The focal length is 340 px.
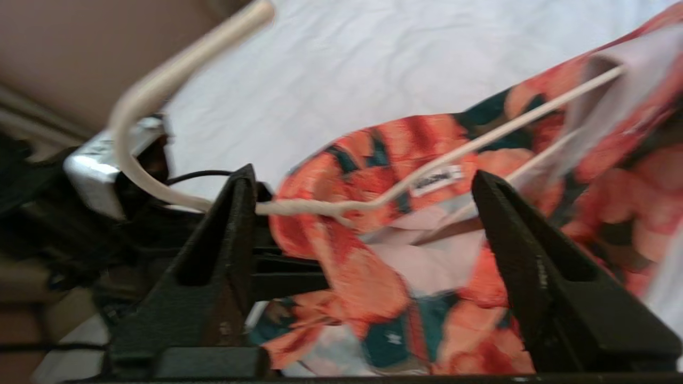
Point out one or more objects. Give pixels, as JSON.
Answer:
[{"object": "hanger", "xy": [320, 205]}]

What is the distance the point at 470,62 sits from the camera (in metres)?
0.58

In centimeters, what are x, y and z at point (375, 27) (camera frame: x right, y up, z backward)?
(6.3, 32.8, -67.9)

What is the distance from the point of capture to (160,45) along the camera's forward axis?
1.36 m

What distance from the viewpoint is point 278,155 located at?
2.174 ft

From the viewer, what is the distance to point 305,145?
64.6cm

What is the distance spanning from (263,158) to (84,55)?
1010mm

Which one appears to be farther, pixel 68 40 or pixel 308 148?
pixel 68 40

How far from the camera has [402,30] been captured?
65.4 cm

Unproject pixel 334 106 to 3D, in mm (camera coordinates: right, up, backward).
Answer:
(-17, 164, -652)

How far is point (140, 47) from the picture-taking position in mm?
1310

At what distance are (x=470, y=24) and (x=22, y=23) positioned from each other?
4.282ft

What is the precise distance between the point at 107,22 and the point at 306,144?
106.5 centimetres

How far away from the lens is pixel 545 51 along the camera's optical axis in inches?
21.25

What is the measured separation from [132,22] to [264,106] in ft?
3.04

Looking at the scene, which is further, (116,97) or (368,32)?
(116,97)

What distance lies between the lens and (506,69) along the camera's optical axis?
21.78 inches

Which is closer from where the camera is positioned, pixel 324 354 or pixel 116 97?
pixel 324 354
